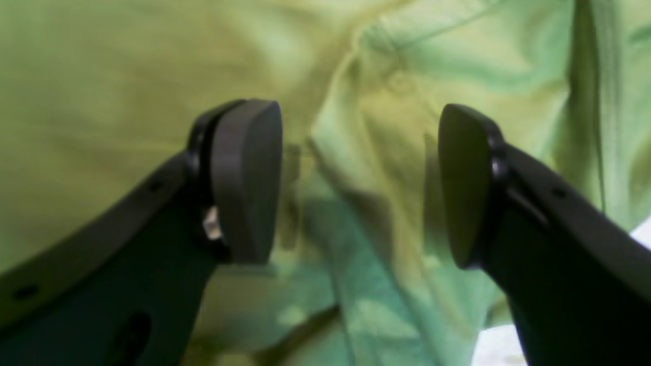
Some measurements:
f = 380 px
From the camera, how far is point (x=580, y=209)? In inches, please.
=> 2.7 inches
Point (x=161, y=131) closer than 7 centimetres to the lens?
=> no
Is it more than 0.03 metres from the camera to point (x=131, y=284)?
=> yes
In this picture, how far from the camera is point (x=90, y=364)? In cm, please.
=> 6.3 centimetres
